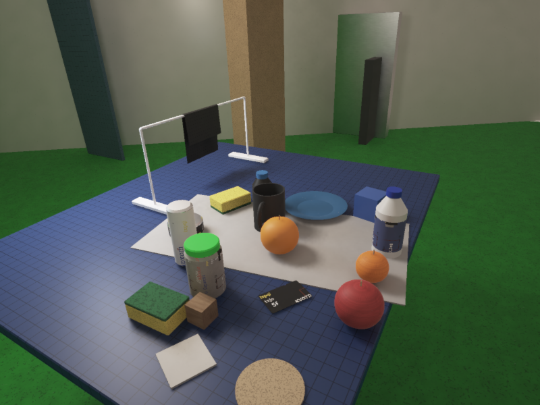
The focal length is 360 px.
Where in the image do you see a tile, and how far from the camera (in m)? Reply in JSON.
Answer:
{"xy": [185, 360], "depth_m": 0.541}

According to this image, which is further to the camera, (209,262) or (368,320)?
(209,262)

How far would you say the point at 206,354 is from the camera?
1.802 ft

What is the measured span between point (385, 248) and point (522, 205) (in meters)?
2.09

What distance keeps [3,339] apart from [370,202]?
1.53m

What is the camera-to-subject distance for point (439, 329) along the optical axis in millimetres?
1413

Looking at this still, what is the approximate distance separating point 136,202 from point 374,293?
28.31 inches

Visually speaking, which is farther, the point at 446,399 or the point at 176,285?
the point at 446,399

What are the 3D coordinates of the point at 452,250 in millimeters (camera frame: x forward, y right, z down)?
(1893, 964, 251)

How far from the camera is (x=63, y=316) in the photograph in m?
0.64

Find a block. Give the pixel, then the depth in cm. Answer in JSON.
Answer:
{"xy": [367, 203], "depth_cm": 88.4}

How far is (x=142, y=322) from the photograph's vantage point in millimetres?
613

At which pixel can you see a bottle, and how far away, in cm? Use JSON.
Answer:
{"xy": [389, 224], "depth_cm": 72.2}

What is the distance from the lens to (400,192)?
2.328 ft

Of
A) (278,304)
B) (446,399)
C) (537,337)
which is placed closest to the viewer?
(278,304)

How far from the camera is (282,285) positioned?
2.257 ft

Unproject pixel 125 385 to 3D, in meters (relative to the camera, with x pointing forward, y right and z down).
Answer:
(0.510, -0.205, 0.261)

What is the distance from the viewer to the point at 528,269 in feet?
5.67

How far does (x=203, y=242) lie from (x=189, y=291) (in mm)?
118

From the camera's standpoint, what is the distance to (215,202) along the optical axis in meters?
0.96

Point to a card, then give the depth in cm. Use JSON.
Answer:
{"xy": [284, 296], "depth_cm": 66.1}
